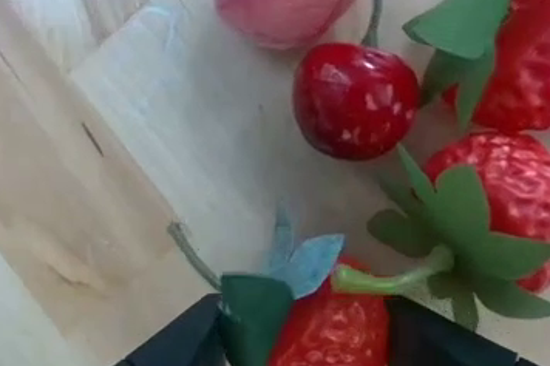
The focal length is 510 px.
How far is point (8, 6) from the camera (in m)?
0.12
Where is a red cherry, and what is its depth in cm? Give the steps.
Position in the image: (356, 87)
Opposite edges: (294, 89), (414, 116)
Apparent size = √((414 − 294)² + (116 − 89)²) = 123 px
Real size ≈ 2.4 cm
Distance from the camera = focal length × real size ÷ apparent size = 510 × 2.4 ÷ 123 = 10.0 cm
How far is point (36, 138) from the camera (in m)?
0.12
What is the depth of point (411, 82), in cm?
9.5
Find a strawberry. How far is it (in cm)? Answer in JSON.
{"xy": [538, 190], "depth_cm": 8.7}
